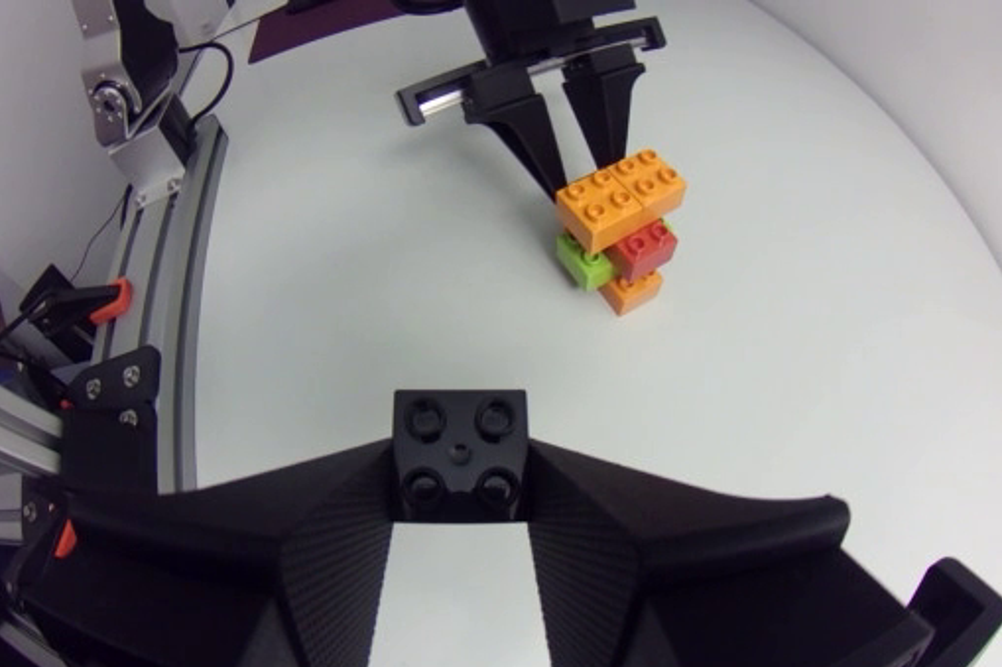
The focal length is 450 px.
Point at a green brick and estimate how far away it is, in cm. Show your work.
Location: (591, 268)
Endpoints: (559, 238), (604, 283)
Apparent size = √((604 - 559)² + (283 - 238)²) = 64 px
Real size ≈ 3.5 cm
Depth = focal length × real size / apparent size = 450 × 3.5 / 64 = 24.6 cm
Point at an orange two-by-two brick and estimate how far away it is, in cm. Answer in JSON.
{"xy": [630, 193], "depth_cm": 20.6}
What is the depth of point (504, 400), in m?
0.109
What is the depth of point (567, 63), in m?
0.207
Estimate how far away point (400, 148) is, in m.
0.352
